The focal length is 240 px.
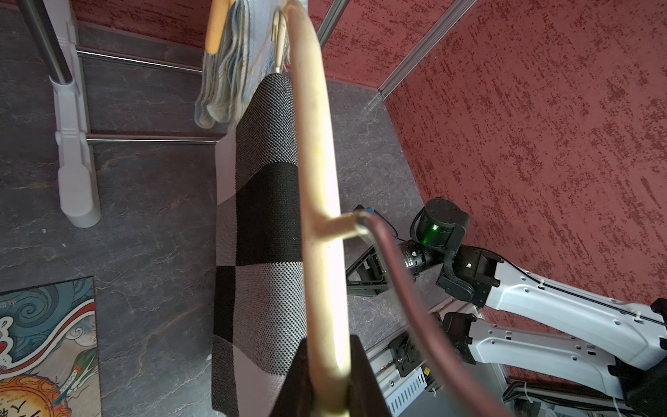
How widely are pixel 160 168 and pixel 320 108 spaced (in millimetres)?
469

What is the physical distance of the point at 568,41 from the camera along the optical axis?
57.1cm

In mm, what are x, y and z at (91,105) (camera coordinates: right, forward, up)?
(-409, 404, 163)

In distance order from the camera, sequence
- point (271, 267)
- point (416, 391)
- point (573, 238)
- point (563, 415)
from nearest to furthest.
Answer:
1. point (271, 267)
2. point (416, 391)
3. point (573, 238)
4. point (563, 415)

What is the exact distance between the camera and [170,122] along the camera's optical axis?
0.467 metres

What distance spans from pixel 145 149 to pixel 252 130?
35.4cm

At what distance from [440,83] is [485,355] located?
0.735m

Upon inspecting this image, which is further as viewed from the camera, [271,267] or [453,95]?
[453,95]

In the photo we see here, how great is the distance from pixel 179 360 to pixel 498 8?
1.028m

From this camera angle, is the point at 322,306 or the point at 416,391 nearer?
the point at 322,306

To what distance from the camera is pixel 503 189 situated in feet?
2.316

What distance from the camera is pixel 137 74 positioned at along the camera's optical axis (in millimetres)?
463

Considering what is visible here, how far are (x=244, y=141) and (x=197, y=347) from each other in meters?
0.330

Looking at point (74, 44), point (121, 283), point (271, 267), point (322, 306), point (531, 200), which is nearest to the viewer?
point (322, 306)

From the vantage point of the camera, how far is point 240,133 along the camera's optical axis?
0.216 meters

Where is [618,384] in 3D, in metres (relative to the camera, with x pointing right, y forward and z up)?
(0.388, 0.337, -0.225)

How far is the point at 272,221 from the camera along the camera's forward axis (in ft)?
0.564

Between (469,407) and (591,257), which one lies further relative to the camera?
(591,257)

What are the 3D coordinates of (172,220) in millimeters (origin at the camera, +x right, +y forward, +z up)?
(-276, 412, -18)

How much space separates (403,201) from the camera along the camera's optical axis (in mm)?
779

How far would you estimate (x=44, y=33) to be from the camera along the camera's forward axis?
0.286 metres

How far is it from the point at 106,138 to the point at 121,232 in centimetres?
14.1

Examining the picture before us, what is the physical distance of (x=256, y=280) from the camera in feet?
0.579
